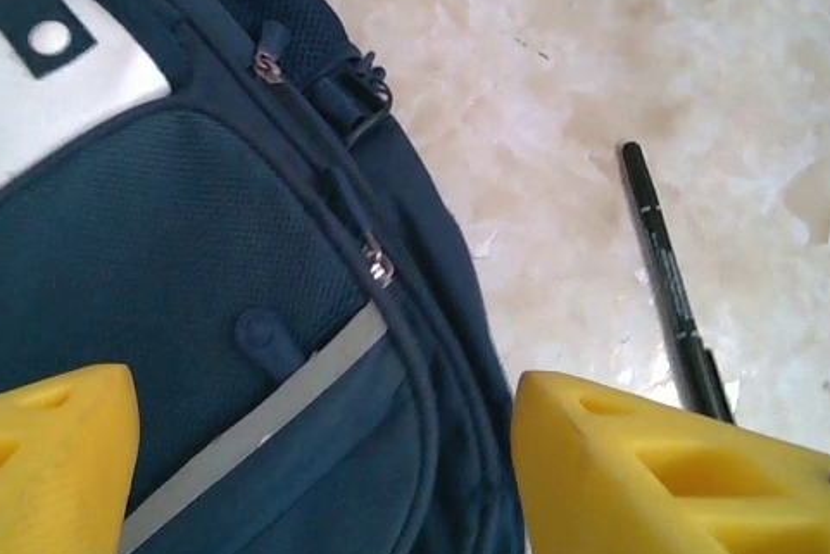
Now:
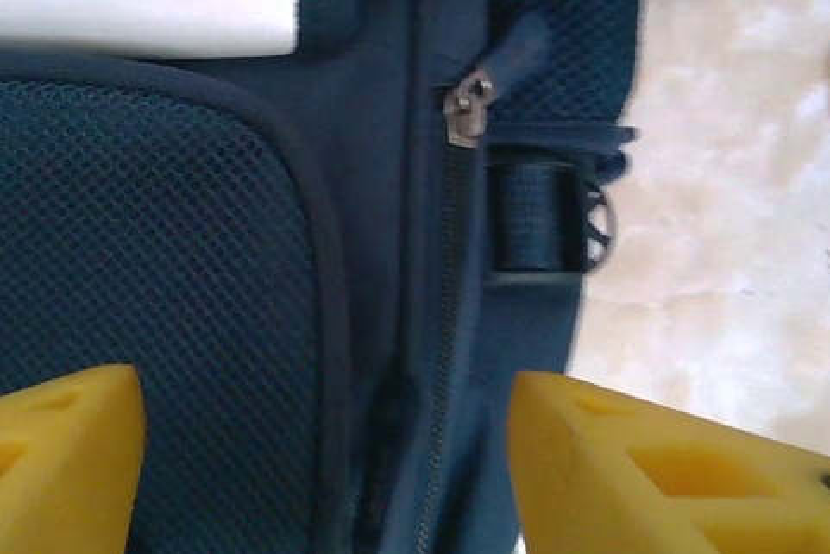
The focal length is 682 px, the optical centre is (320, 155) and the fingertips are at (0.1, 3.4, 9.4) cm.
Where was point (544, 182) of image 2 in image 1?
[333, 83]
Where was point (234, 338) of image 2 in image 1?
[242, 194]
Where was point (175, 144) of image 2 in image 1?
[149, 138]
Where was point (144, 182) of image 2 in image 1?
[149, 158]
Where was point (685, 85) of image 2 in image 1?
[382, 18]
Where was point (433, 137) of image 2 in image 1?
[261, 86]
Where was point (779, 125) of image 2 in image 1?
[441, 3]
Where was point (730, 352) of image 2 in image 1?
[513, 117]
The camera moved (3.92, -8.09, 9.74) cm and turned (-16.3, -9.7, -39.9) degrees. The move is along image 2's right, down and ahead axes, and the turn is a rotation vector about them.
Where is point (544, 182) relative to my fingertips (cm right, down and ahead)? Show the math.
Same point in image 1: (333, 83)
Lens distortion: small
Without the rotation = (333, 83) rotated by (16.3, 9.7, 39.9) degrees = (563, -43)
Shift in y = -43 - 182 = -225 px
Pixels from centre = -43 - 155 = -198 px
Depth = (focal length * move down - pixels from centre * move ahead) / shift = (682 * (-8.09) - (-198) * 9.74) / (-225) = (-5517.38 - (-1928.52)) / (-225) = -3588.86 / (-225) = 16.0 cm
Right of the camera = (x - centre x) * depth / focal length = (544 - 320) * 16.0 / 682 = 5.3 cm
Down from the camera = (y - centre y) * depth / focal length = (182 - 155) * 16.0 / 682 = 0.6 cm
Offset = (right, down, depth) - fingertips = (5.3, 0.6, 16.0) - (0.1, 3.4, 9.4) = (5.2, -2.8, 6.6) cm
Between the fingers? no
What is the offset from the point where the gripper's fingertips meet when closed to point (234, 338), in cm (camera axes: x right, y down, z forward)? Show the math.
Same point in image 1: (242, 194)
Lens distortion: small
Without the rotation = (242, 194) rotated by (16.3, 9.7, 39.9) degrees = (408, -9)
Shift in y = -9 - 338 = -347 px
Pixels from centre = -9 - 155 = -164 px
Depth = (focal length * move down - pixels from centre * move ahead) / shift = (682 * (-8.09) - (-164) * 9.74) / (-347) = (-5517.38 - (-1597.36)) / (-347) = -3920.02 / (-347) = 11.3 cm
Right of the camera = (x - centre x) * depth / focal length = (234 - 320) * 11.3 / 682 = -1.4 cm
Down from the camera = (y - centre y) * depth / focal length = (338 - 155) * 11.3 / 682 = 3.0 cm
Offset = (right, down, depth) - fingertips = (-1.4, 3.0, 11.3) - (0.1, 3.4, 9.4) = (-1.5, -0.4, 1.9) cm
Between the fingers? no
